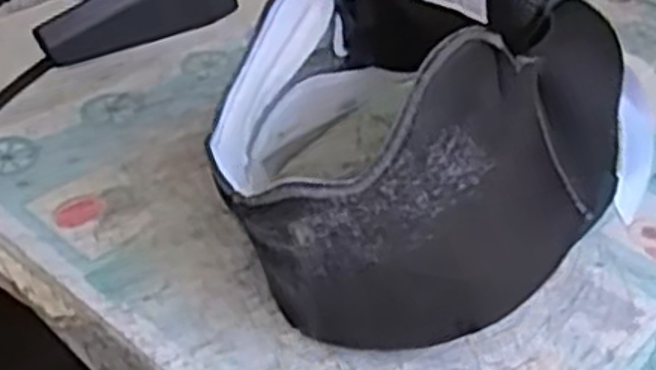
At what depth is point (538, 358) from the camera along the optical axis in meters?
0.493

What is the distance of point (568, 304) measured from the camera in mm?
524

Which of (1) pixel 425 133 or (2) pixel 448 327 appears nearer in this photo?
(1) pixel 425 133

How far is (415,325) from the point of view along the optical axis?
463mm

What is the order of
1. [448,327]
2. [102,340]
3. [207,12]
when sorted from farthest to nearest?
1. [102,340]
2. [448,327]
3. [207,12]

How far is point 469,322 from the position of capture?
46.2cm

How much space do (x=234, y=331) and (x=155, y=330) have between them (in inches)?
1.63

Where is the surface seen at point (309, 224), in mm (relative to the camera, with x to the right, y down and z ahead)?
(-8, 17, 415)

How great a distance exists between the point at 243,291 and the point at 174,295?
0.122 feet

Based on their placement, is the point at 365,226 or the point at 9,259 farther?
the point at 9,259

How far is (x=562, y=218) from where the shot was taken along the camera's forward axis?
46.6 cm

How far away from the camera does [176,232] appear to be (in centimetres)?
56.5

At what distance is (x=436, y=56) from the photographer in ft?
1.342

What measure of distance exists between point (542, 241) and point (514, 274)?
0.021 m

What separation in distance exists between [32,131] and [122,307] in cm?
17.9

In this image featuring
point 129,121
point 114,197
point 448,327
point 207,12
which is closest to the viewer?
point 207,12

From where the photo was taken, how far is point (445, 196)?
418 mm

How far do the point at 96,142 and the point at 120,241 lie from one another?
102mm

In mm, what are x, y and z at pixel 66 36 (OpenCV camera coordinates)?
(-93, -53, 347)

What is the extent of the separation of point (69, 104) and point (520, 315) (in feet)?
1.132

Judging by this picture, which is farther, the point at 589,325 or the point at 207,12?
the point at 589,325

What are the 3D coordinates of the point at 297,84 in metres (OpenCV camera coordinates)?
(-0.016, -0.053, 0.502)

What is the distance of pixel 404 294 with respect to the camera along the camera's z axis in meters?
0.451
